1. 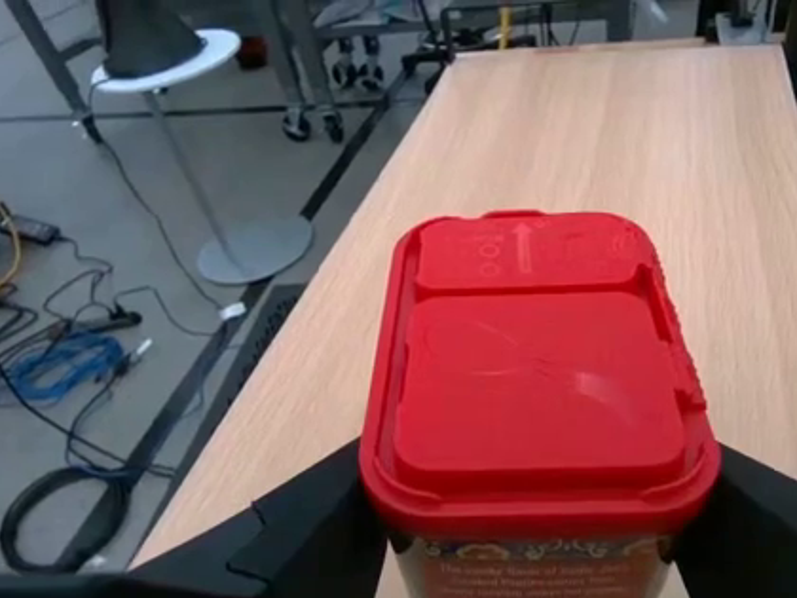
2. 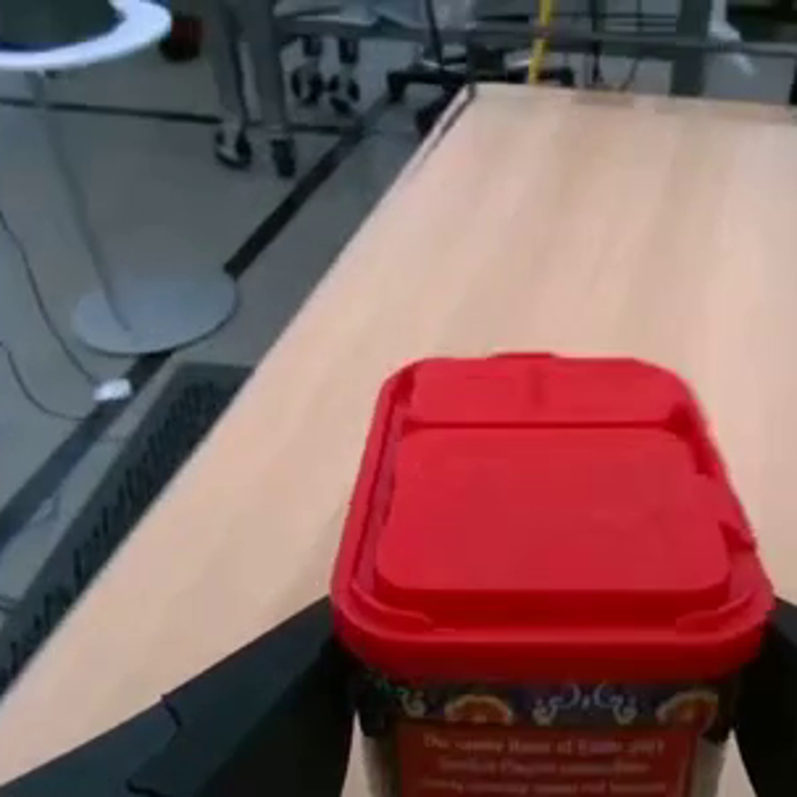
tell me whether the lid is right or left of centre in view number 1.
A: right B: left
A
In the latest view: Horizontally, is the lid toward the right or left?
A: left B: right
B
